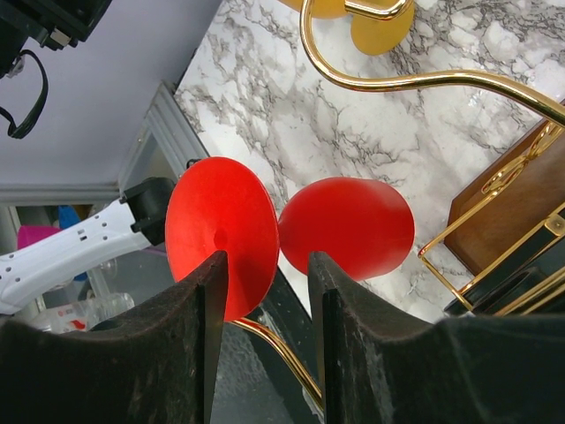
(1) Tell me the distance from the viewpoint to the point at (226, 37). [m]
Solution: 0.547
(2) Depth order question: does the point at (282, 35) come after the point at (184, 389) going away from the camera?
Solution: Yes
(3) Give me the difference in range between the point at (55, 198) and the point at (297, 151), the first being farther. [m]
Solution: 0.239
